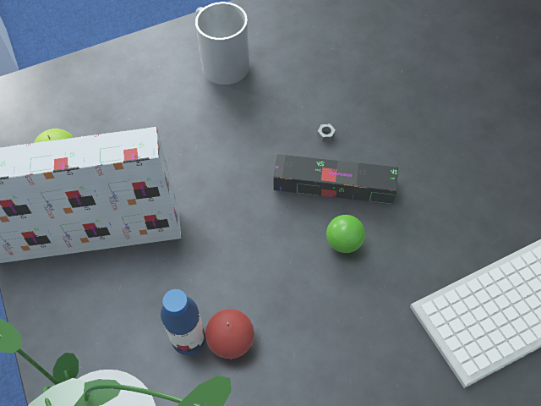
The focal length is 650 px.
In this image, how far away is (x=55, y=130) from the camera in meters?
1.037

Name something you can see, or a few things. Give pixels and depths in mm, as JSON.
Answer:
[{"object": "keyboard", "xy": [513, 304], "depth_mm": 934}, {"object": "box", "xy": [336, 178], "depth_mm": 1013}, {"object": "nut", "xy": [325, 136], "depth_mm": 1086}]

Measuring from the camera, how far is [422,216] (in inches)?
40.29

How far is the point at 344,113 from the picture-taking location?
3.698 feet

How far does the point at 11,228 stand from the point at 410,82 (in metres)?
0.708

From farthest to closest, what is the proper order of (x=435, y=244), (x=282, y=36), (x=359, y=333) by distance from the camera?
(x=282, y=36)
(x=435, y=244)
(x=359, y=333)

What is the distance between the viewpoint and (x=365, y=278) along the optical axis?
3.184 ft

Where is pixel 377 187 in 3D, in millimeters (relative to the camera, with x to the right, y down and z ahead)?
(163, -24, 1004)

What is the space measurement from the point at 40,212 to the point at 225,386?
0.493m

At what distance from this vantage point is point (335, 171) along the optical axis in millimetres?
1020

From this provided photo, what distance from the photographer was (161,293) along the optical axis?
961 millimetres

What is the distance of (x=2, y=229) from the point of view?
2.971 feet

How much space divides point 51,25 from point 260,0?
1320 mm

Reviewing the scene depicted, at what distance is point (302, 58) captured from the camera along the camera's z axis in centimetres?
119.3

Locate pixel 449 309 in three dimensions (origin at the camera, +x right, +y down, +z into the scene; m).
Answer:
(0.250, 0.150, 0.927)

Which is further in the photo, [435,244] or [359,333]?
[435,244]

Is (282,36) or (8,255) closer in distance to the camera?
(8,255)

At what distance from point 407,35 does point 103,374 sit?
814 millimetres
